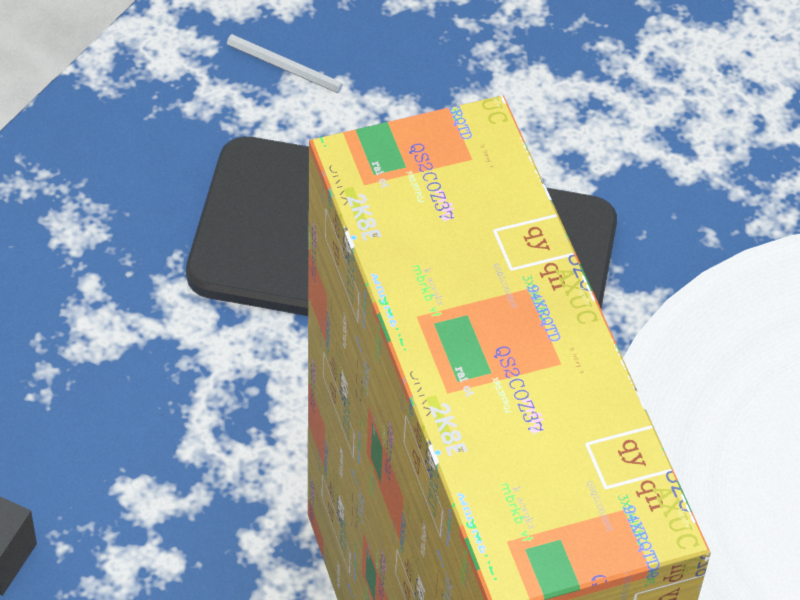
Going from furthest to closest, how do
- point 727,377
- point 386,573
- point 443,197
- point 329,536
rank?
1. point 727,377
2. point 329,536
3. point 386,573
4. point 443,197

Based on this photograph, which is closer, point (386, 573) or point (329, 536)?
point (386, 573)

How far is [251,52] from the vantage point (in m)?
0.932

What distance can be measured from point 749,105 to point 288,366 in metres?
0.209

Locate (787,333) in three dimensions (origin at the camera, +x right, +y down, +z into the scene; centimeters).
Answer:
(13.4, 1.2, 85.7)

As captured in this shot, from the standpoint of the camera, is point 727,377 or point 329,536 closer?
point 329,536

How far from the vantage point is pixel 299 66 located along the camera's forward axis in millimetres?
927

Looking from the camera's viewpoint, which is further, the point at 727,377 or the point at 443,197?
the point at 727,377

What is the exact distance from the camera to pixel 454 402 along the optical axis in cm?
61.1

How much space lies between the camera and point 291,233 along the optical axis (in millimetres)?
877

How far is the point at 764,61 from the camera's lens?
3.089ft

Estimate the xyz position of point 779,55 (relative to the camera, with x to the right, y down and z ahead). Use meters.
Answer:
(0.145, -0.093, 0.943)

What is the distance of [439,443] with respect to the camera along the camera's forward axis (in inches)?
23.77

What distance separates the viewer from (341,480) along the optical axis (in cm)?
73.8

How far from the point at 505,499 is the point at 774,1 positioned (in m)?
0.417

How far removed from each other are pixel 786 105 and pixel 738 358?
12.6 centimetres

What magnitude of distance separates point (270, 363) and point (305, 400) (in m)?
0.019

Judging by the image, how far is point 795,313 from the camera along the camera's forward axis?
0.860m

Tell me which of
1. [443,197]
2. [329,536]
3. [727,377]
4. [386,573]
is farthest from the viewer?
[727,377]

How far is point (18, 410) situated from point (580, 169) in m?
0.224

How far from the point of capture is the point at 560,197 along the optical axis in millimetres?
890

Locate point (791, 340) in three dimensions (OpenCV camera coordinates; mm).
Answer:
(136, 14, 857)

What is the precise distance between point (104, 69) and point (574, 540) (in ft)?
1.308
